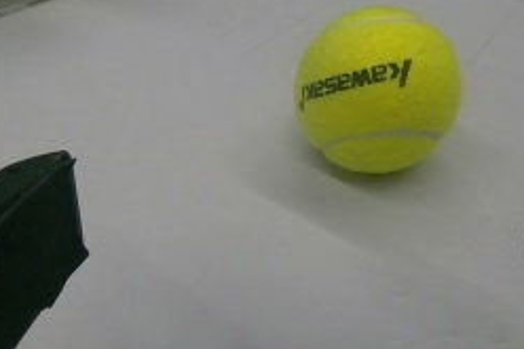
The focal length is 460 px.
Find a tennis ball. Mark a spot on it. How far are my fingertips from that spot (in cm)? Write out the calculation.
Where the fingertips would meet: pixel (301, 181), depth: about 11.2 cm
Tennis ball: pixel (379, 77), depth: about 15.8 cm
Forward = object depth - fingertip depth = 15.8 - 11.2 = 4.6 cm
Right of the fingertips: about 3.0 cm
Down from the fingertips: about -3.3 cm
Straight-line distance = sqrt(forward^2 + right^2 + down^2) = sqrt(4.6^2 + 3.0^2 + (-3.3)^2) = 6.4 cm
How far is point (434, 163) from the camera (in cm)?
20.3
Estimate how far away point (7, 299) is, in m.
0.066
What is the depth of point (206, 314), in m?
0.146
